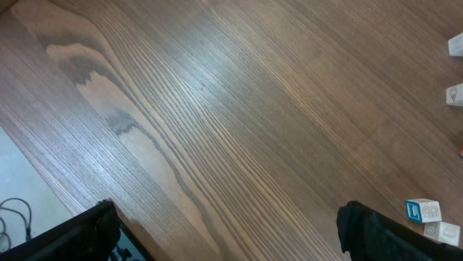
* **the blue-edged cube at <423, 209> approach depth from fingertips:** 20 centimetres
* **the blue-edged cube at <423, 209> side relative to gripper (left/right):** right
* **end effector lateral offset to the pale cube at <441, 231>:** right: 32 centimetres
* **the pale cube at <441, 231> camera depth:** 36 centimetres
